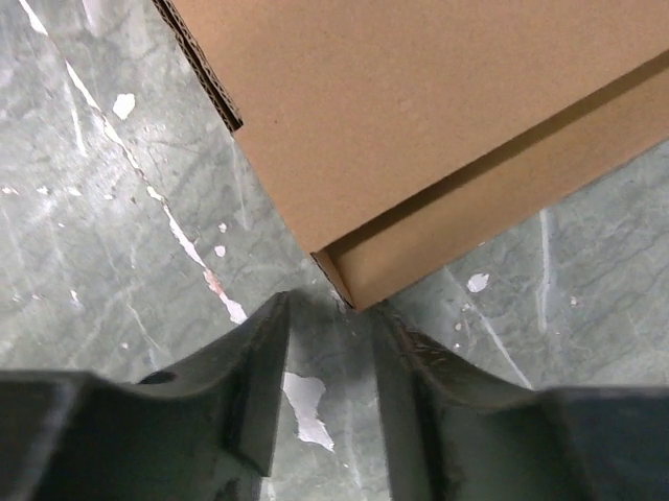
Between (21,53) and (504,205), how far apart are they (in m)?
0.17

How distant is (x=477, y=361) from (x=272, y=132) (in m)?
0.12

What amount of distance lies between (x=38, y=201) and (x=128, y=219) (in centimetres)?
3.3

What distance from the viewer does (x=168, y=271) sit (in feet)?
0.50

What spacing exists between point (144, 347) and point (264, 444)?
0.08 m

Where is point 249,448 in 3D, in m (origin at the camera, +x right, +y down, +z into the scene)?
(-0.017, 0.041, 0.085)

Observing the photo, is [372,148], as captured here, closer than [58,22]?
Yes

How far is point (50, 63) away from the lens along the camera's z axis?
138 millimetres

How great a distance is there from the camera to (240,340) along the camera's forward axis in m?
0.10

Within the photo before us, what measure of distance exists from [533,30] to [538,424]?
0.366 feet

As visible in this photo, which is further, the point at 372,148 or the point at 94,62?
the point at 94,62

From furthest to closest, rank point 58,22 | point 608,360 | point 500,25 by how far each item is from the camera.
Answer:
point 608,360 → point 58,22 → point 500,25

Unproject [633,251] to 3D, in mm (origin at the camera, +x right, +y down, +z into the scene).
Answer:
(112, -1, 151)

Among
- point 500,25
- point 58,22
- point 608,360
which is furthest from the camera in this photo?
point 608,360

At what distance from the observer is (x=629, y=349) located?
0.16m

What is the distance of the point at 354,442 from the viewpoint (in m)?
0.17

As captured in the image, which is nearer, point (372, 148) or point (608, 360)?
point (372, 148)

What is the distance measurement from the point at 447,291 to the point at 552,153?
0.195 feet

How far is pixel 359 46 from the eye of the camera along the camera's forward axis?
0.357ft

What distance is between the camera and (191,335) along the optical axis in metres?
0.16

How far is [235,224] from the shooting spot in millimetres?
149

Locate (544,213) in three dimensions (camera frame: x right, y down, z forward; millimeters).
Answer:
(77, -15, 148)

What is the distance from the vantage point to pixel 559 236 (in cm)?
15.0
